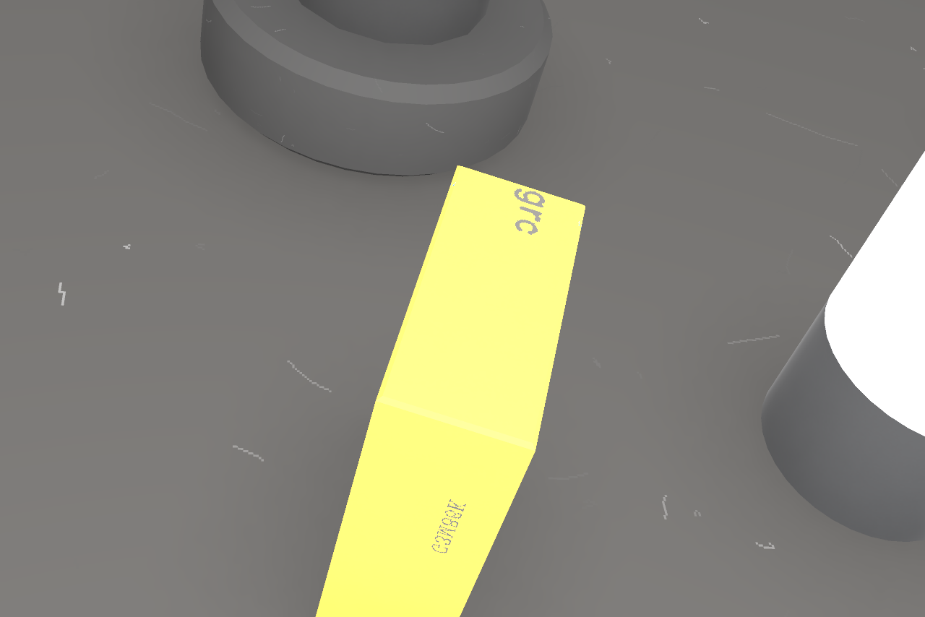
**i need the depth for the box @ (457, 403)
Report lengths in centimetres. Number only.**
19.2

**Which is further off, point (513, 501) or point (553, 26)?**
point (553, 26)

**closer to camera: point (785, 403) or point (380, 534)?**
point (380, 534)

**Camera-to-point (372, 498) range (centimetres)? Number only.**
20.8

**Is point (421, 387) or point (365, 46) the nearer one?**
point (421, 387)

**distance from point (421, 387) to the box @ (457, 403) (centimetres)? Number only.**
0.6

